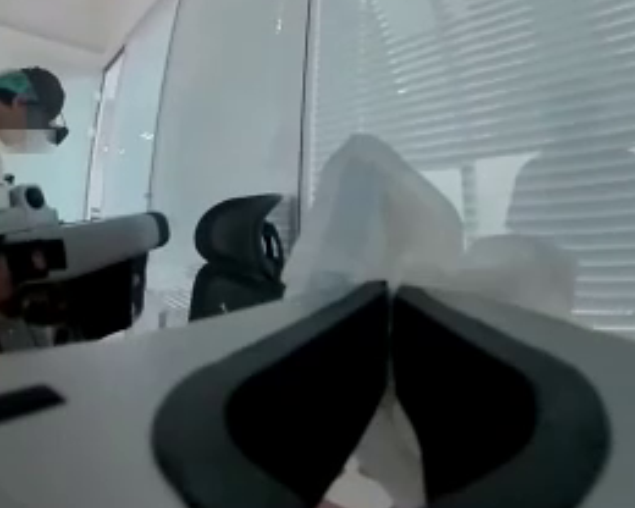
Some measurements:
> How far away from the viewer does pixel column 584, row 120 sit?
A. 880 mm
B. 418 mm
B.
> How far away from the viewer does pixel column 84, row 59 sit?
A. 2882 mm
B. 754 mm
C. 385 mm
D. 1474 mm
A.
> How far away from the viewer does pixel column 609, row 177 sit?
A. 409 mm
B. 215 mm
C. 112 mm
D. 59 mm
A.
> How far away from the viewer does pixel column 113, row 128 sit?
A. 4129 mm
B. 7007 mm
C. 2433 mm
C.
